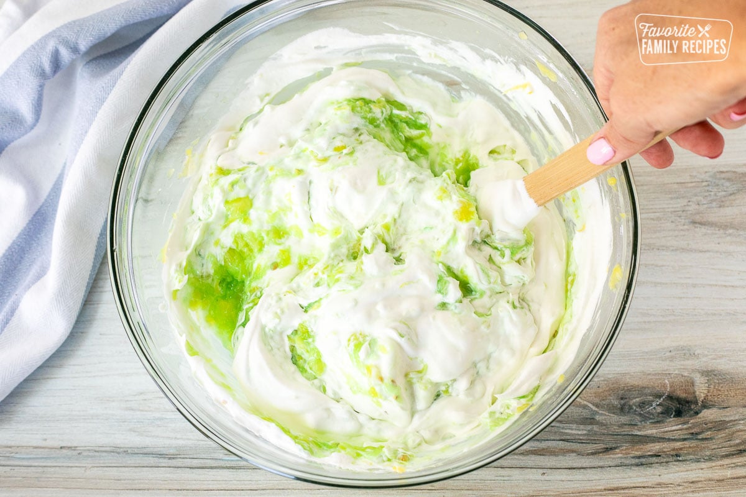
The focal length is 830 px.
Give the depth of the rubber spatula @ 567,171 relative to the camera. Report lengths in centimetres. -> 38.9 cm.
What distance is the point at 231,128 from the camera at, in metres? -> 0.493 m.
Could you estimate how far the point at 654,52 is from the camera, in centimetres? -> 33.2 cm.
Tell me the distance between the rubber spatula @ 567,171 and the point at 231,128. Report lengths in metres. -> 0.207 m.
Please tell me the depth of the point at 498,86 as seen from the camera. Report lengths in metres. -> 0.490 m.
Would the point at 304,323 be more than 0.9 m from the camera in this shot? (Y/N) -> N.
